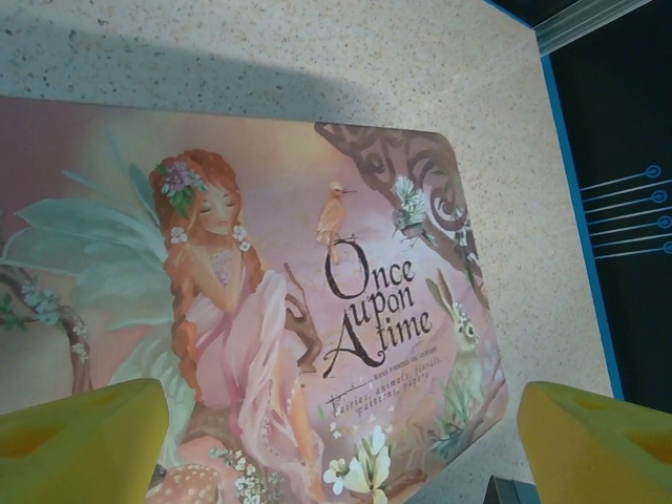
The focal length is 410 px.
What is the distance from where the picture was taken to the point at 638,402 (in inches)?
24.18

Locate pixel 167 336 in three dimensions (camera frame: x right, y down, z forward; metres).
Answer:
(-0.055, 0.028, 0.132)

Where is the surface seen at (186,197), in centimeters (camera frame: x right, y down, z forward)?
(-5.3, -1.9, 14.3)

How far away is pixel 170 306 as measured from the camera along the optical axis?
0.134 m

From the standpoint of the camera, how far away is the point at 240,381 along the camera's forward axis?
0.478ft

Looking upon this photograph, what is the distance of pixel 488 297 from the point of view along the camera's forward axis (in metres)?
0.413

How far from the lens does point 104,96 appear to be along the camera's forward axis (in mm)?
213

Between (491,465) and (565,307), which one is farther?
(565,307)

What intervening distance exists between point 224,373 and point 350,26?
31.7 cm

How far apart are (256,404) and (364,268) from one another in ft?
0.257

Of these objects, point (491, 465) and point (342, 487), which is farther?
point (491, 465)

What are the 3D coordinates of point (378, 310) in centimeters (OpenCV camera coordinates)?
(2.0, 2.8, 19.5)

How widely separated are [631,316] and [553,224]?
0.218 m

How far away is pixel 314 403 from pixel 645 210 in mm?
637

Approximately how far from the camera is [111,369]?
12.0 centimetres

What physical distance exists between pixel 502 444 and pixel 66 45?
0.449 m

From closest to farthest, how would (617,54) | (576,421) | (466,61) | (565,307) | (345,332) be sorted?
1. (576,421)
2. (345,332)
3. (466,61)
4. (565,307)
5. (617,54)

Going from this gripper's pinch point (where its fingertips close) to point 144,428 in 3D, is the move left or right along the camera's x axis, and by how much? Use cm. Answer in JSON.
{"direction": "left", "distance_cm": 4.1}

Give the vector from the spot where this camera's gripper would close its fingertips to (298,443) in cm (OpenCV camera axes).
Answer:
(-1.6, 4.0, 6.4)

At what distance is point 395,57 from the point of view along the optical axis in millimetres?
383

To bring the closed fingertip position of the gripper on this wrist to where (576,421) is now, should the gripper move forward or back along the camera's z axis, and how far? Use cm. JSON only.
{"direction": "back", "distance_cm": 2.1}

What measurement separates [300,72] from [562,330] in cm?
43.7

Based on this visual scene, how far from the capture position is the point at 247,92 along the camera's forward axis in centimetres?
27.0

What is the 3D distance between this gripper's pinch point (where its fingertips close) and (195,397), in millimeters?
65

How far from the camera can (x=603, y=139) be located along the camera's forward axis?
24.57 inches

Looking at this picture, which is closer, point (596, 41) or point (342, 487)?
point (342, 487)

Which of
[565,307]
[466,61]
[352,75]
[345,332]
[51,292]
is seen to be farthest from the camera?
[565,307]
